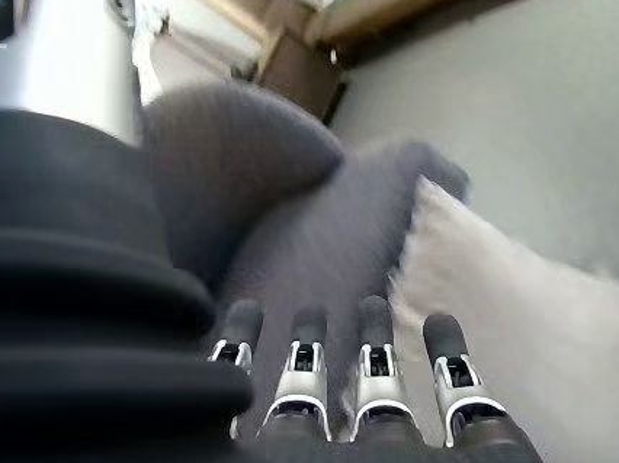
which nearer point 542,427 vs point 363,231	point 542,427
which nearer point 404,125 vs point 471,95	point 471,95
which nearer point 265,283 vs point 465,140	point 265,283
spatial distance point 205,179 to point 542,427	0.824 m
